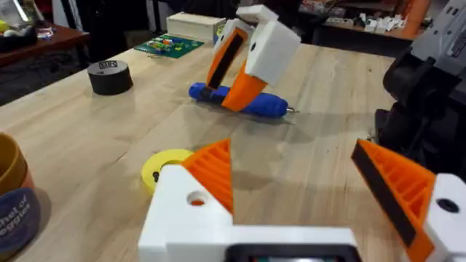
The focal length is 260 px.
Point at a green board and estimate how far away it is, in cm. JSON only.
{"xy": [175, 51], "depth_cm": 82.3}
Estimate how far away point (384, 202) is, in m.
0.174
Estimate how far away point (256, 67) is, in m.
0.259
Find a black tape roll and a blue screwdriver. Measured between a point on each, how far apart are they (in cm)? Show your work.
Black tape roll: pixel (109, 72), depth: about 58.6 cm
Blue screwdriver: pixel (267, 106), depth: about 50.8 cm
Difference across the image: about 34.9 cm
Depth difference = 58.6 - 50.8 = 7.8 cm
Total distance = sqrt(difference across the image^2 + depth difference^2) = sqrt(34.9^2 + 7.8^2) = 35.8 cm
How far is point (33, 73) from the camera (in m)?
2.826
